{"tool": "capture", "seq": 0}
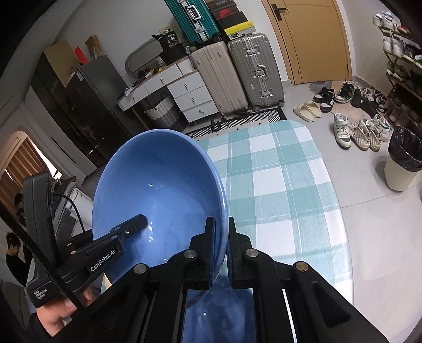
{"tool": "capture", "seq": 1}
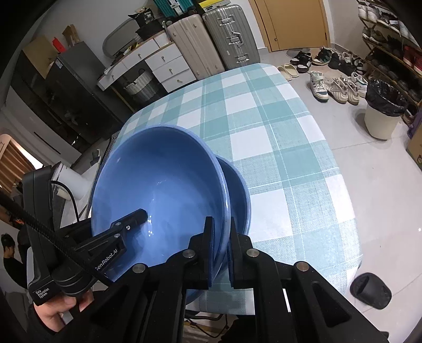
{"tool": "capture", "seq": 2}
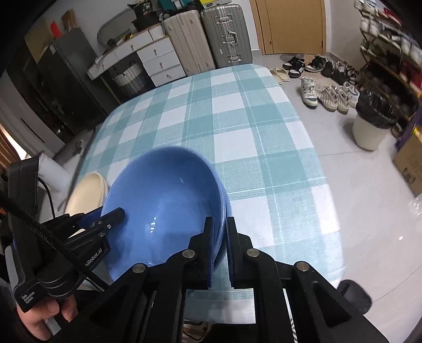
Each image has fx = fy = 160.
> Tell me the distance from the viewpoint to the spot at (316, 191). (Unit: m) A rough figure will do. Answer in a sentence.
The photo places the spot at (316, 191) at a depth of 0.22 m.
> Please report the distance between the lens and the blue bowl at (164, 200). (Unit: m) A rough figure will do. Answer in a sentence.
Relative to the camera, the blue bowl at (164, 200) sits at a depth of 0.21 m.
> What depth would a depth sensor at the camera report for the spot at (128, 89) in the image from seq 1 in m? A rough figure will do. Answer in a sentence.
Looking through the camera, the spot at (128, 89) in the image from seq 1 is about 1.31 m away.
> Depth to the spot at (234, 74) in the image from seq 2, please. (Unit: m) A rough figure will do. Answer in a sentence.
The spot at (234, 74) in the image from seq 2 sits 0.44 m from the camera.
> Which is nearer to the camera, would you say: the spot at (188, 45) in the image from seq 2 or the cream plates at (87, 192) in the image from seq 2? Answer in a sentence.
In the depth comparison of the spot at (188, 45) in the image from seq 2 and the cream plates at (87, 192) in the image from seq 2, the closer one is the cream plates at (87, 192) in the image from seq 2.
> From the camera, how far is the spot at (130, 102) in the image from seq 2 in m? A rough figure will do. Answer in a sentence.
The photo places the spot at (130, 102) in the image from seq 2 at a depth of 0.55 m.
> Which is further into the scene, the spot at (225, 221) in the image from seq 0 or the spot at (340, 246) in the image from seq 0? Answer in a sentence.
Of the spot at (225, 221) in the image from seq 0 and the spot at (340, 246) in the image from seq 0, the one sitting further away is the spot at (340, 246) in the image from seq 0.
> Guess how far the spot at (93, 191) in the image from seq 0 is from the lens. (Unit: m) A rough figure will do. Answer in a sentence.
The photo places the spot at (93, 191) in the image from seq 0 at a depth of 1.99 m.
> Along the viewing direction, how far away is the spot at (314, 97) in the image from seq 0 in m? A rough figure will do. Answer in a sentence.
From where the picture was taken, the spot at (314, 97) in the image from seq 0 is about 1.17 m away.
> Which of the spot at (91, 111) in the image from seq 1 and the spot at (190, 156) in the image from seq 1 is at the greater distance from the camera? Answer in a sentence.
Of the pair the spot at (91, 111) in the image from seq 1 and the spot at (190, 156) in the image from seq 1, the one farther out is the spot at (91, 111) in the image from seq 1.
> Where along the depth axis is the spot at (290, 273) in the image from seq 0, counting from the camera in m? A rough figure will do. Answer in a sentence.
The camera sees the spot at (290, 273) in the image from seq 0 at a depth of 0.07 m.
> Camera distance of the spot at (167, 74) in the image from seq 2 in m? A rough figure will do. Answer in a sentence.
The distance between the lens and the spot at (167, 74) in the image from seq 2 is 1.26 m.
